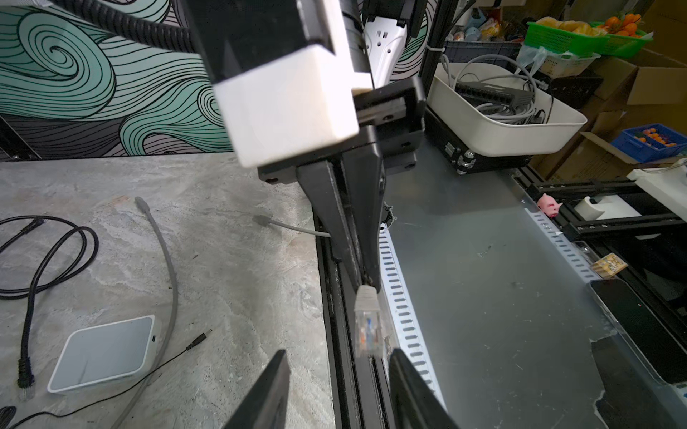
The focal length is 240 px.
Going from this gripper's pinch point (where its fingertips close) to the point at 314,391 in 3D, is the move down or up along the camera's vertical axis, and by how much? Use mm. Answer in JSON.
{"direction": "down", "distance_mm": 159}

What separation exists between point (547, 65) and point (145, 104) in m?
1.927

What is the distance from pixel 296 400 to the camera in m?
0.309

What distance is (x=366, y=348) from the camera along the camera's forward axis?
99 millimetres

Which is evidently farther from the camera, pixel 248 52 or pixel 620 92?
pixel 620 92

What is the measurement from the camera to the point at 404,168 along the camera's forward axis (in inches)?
6.86

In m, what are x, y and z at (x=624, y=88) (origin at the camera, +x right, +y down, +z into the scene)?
(1.692, -0.730, 1.425)

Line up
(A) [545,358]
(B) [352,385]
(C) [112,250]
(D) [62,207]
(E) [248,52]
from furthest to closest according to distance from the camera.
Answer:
1. (D) [62,207]
2. (C) [112,250]
3. (A) [545,358]
4. (B) [352,385]
5. (E) [248,52]

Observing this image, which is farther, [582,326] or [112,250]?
[112,250]

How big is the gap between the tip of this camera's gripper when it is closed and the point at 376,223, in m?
0.067

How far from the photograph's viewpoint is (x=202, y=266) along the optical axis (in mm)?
420

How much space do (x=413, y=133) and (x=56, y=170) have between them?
2.629ft

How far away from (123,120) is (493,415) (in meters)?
0.919

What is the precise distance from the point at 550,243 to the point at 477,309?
0.800 feet

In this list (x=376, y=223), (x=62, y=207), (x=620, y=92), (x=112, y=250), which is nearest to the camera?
(x=376, y=223)

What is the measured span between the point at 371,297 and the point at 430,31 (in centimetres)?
64.8

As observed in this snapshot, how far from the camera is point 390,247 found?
1.507ft

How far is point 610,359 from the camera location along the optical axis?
1.177ft

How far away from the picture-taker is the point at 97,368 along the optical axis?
0.985 ft

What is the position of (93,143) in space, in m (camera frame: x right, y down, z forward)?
(-0.636, -0.188, 0.625)

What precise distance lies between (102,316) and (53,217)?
0.260 metres

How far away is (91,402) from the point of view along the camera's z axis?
0.974 ft

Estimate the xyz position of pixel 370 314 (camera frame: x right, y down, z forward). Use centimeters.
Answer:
(1.5, 4.1, 11.2)

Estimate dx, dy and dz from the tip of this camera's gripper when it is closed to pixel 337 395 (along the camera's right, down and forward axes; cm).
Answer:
(-0.1, 16.3, 22.1)

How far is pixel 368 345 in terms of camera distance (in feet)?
0.328

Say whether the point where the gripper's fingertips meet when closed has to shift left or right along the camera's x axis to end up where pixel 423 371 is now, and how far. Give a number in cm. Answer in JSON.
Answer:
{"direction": "right", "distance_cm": 12.0}

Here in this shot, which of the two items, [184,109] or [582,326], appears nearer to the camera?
[582,326]
